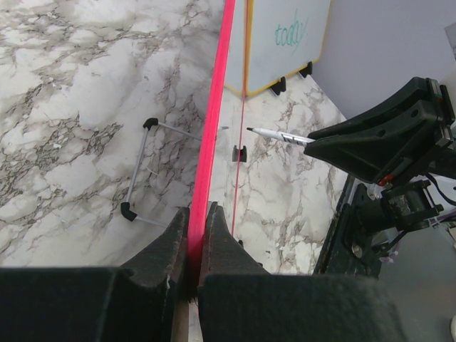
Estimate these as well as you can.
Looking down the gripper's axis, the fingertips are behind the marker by 17.0 cm.
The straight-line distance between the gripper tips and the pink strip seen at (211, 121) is 4.5 cm.
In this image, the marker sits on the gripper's right.
